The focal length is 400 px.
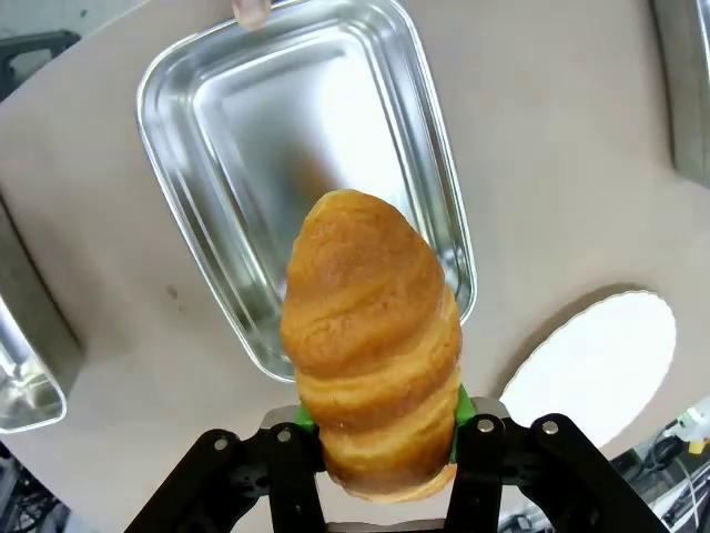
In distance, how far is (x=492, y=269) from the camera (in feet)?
0.885

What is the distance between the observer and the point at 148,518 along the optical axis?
0.071 meters

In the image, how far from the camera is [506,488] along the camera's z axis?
1.335ft

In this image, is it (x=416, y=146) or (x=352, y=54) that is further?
(x=416, y=146)

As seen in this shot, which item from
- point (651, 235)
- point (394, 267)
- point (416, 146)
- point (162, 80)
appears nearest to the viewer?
point (394, 267)

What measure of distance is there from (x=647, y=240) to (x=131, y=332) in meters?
0.414

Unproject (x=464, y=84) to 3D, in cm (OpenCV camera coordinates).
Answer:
(6.4, -11.0, 21.3)

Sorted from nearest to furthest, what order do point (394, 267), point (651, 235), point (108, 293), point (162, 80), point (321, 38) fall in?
point (394, 267) < point (162, 80) < point (321, 38) < point (108, 293) < point (651, 235)

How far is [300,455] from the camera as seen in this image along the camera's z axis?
0.099 m

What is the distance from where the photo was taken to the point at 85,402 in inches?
10.90

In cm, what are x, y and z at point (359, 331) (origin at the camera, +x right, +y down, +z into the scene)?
(0.1, 1.4, 9.7)

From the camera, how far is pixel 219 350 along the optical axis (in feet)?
0.883

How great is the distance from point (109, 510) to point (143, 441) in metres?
0.168

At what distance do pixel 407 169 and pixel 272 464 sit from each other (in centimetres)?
18.1

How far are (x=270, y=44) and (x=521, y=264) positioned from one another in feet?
0.713

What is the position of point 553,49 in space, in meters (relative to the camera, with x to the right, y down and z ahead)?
(0.126, -0.142, 0.207)

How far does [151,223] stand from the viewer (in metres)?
0.224

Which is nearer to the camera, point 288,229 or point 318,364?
point 318,364

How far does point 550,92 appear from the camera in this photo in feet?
0.720

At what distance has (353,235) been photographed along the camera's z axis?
0.097 metres

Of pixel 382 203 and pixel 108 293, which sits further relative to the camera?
pixel 108 293

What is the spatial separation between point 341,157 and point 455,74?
0.083 m

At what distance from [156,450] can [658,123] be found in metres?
0.503
